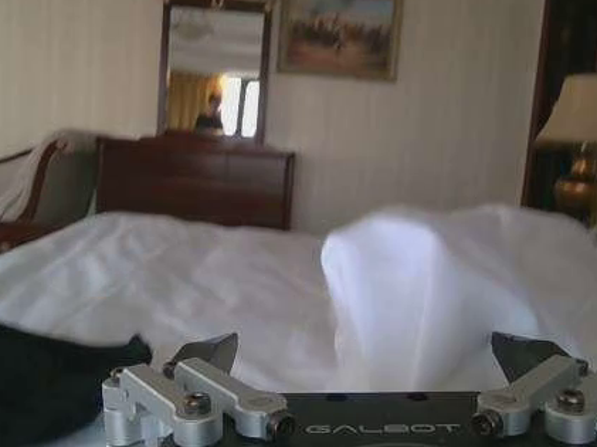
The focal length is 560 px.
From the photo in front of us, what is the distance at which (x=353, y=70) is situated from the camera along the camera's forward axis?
3.678m

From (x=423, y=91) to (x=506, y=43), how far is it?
647 mm

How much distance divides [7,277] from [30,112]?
3.106 meters

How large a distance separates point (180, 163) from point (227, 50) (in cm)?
87.1

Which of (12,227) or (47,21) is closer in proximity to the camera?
(12,227)

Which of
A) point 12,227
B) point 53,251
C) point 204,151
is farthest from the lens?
point 204,151

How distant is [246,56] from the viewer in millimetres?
3648

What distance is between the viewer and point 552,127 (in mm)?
2452

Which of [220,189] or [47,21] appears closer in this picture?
[220,189]

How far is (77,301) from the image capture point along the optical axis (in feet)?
2.997

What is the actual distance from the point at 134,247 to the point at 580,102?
201.9 cm

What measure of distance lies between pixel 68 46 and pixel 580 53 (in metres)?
3.278

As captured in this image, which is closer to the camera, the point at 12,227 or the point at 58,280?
the point at 58,280

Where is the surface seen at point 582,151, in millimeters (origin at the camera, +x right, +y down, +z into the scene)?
(1295, -330, 2457)

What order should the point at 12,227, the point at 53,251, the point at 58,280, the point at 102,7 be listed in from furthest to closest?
the point at 102,7
the point at 12,227
the point at 53,251
the point at 58,280

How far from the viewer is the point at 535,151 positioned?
3.574 m

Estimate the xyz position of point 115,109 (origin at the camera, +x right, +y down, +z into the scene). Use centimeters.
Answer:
(-120.0, -75.0, 375.8)

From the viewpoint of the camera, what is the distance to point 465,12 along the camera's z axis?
361.6 cm

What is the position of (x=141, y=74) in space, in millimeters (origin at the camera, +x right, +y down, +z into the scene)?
(-1026, -979, 3724)

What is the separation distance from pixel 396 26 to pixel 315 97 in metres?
0.707

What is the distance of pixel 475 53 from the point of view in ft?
11.969

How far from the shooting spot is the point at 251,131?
3714 mm

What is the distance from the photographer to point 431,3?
361.6 cm
